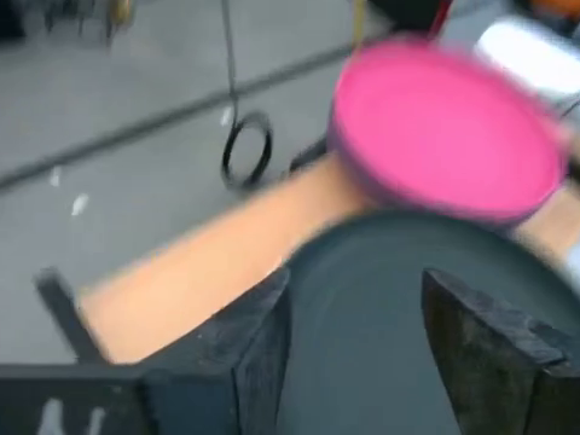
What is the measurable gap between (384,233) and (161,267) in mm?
147

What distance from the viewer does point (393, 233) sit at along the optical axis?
10.41 inches

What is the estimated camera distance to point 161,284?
0.246 metres

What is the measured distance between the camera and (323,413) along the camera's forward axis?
0.207m

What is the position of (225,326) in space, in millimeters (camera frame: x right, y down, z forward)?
(-12, 20, 73)

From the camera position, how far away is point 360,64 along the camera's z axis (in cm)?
34.8

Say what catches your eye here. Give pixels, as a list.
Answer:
- grey plate [355, 338]

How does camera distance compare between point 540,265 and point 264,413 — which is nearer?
point 264,413

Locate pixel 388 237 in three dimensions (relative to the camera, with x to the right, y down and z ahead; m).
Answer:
(0.068, 0.014, 0.264)

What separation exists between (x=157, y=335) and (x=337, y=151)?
7.19 inches

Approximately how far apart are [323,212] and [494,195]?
0.464 feet

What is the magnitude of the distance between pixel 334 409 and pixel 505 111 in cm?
28.7

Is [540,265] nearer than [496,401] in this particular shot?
No

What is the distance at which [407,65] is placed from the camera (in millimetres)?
361

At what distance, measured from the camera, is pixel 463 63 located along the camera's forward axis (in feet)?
1.176

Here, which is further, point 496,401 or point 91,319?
point 91,319

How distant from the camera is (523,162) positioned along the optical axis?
0.317 metres

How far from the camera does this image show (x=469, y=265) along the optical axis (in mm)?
260
